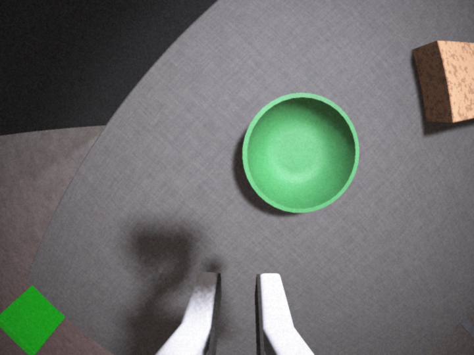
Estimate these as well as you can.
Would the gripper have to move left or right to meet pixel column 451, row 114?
Right!
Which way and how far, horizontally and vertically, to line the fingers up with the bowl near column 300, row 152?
Shift it 4.5 centimeters right and 2.0 centimeters up.
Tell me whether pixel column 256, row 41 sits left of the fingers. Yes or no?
no
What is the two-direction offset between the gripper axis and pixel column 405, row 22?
It needs 14.9 centimeters right and 14.3 centimeters up.
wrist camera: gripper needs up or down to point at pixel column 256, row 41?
Go up.
